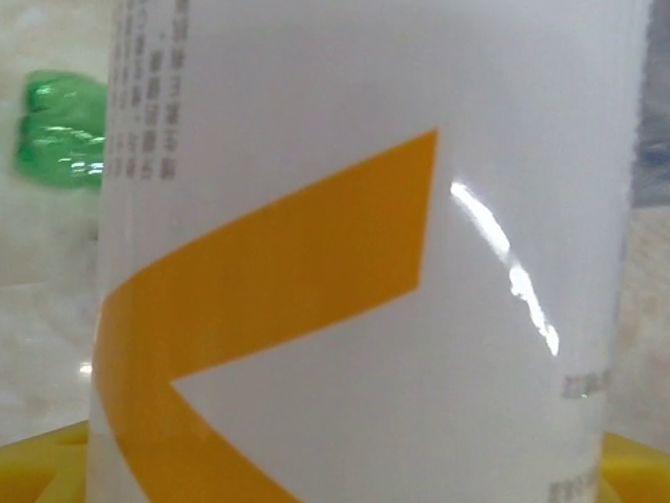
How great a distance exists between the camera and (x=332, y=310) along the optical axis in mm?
49

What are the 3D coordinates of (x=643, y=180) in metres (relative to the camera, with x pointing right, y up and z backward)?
(0.175, 0.040, -0.306)

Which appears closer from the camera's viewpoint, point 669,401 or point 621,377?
point 621,377

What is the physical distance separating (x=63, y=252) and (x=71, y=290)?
0.023m

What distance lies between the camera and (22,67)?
0.302 metres

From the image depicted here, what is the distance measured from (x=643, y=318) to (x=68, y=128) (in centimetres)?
62.8

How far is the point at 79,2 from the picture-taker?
321 mm

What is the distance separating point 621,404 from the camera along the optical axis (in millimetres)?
589

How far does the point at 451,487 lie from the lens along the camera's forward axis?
5.1 cm

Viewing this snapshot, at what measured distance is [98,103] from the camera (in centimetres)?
26.9

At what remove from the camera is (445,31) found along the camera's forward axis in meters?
0.048

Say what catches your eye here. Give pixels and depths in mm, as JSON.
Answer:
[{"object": "white-labelled bottle", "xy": [366, 118], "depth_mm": 49}]

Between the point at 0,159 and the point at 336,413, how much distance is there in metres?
0.314

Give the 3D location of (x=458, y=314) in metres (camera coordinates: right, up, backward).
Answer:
(0.011, -0.006, -0.050)

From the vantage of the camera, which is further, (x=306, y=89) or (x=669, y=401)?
(x=669, y=401)

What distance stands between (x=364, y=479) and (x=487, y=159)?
0.103 feet

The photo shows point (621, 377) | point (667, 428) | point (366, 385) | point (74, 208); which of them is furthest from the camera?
point (667, 428)

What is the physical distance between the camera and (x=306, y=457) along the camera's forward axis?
49 mm
